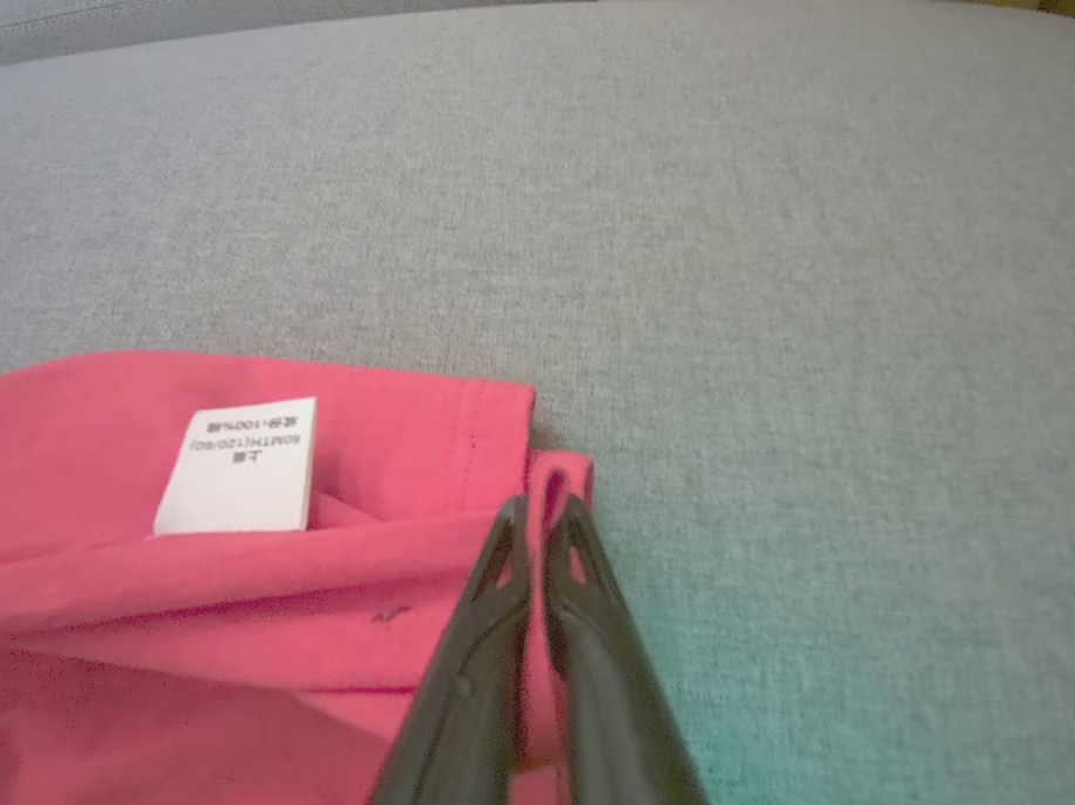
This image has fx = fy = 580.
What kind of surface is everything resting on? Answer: It is a plain grey woven-fabric surface, with a greenish-blue tint toward the lower right.
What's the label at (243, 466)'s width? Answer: 3 centimetres.
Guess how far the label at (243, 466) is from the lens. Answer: 11 centimetres.
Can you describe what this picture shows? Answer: A dark two-fingered gripper is at the edge of a folded pinkish-red cloth item with a white printed tag, lying on a grey fabric surface.
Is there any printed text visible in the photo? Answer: Yes, there is.
